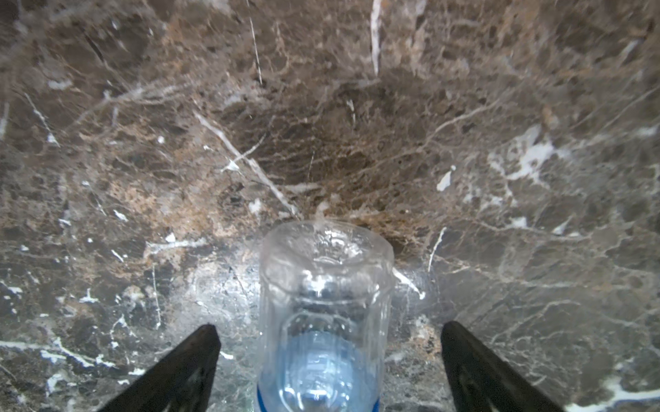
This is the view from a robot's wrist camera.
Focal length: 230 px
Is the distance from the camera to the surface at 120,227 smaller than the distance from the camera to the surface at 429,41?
no

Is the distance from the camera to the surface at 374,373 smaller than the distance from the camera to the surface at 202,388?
no

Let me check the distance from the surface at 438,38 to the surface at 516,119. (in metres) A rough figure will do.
About 0.06 meters apart.

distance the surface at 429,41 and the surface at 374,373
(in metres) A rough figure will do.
0.19 meters or so.

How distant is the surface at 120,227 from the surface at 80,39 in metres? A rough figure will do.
About 0.11 meters apart.

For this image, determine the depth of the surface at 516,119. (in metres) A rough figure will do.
That's 0.12 meters.

